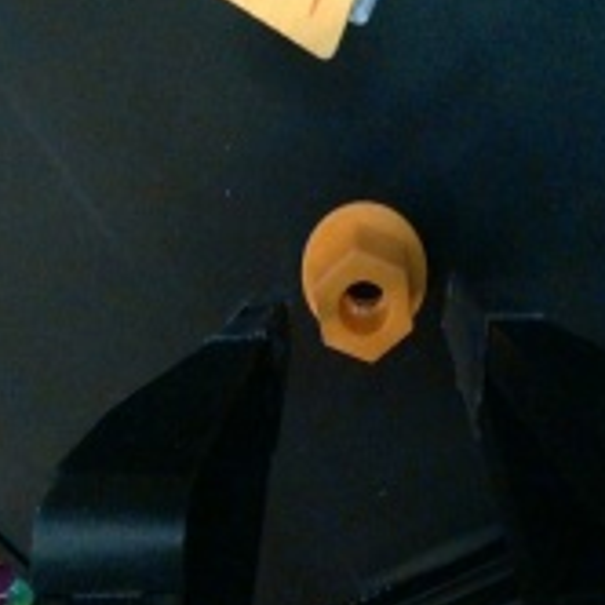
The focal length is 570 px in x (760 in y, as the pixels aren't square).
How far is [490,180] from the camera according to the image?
0.145m

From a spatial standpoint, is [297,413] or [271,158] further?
[297,413]

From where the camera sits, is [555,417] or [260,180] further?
[260,180]

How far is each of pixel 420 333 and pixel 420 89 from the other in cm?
5.6

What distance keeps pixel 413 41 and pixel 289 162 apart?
4.0 cm

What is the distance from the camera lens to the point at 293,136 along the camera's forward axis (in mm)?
148

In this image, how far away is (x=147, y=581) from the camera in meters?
0.074

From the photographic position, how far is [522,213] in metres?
0.148

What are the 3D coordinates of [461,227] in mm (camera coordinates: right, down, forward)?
(43, -15, 152)

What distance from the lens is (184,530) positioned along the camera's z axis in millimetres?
73

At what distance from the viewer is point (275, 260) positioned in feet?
0.540

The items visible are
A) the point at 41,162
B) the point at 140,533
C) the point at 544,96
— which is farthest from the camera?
the point at 41,162

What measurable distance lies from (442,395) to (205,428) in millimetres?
106

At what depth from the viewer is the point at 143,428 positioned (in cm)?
8.9

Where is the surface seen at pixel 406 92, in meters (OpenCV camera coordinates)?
(0.026, -0.039, 0.138)

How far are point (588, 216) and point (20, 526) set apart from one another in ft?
0.727

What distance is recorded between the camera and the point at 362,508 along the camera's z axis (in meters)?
0.203
